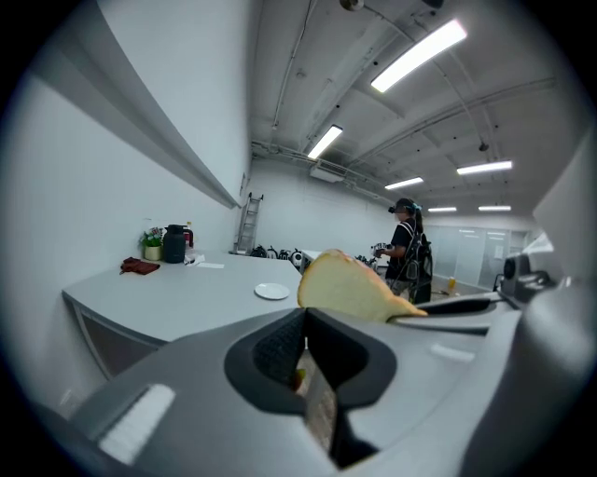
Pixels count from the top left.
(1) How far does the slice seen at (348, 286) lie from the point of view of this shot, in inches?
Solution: 5.0 inches
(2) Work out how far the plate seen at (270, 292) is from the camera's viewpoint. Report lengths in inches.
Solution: 22.6 inches
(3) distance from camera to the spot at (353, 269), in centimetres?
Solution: 13.0 centimetres
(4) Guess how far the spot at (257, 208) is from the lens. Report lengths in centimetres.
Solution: 368.2 centimetres
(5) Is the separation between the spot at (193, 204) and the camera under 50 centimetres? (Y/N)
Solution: N
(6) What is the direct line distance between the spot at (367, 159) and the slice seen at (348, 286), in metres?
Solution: 4.705 metres
